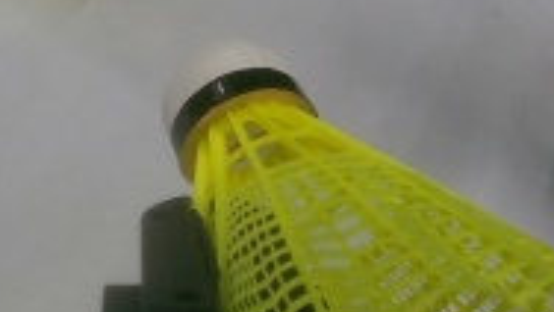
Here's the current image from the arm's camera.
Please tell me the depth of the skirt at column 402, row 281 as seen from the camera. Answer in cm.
It's about 9.4 cm away.
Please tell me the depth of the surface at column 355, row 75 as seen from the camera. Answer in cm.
It's about 35.2 cm away.
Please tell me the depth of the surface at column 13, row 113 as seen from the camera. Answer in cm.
It's about 24.2 cm away.
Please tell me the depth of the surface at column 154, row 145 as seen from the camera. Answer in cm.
It's about 26.7 cm away.
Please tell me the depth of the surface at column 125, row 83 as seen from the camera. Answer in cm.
It's about 27.8 cm away.
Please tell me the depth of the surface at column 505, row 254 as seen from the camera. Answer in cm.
It's about 9.6 cm away.
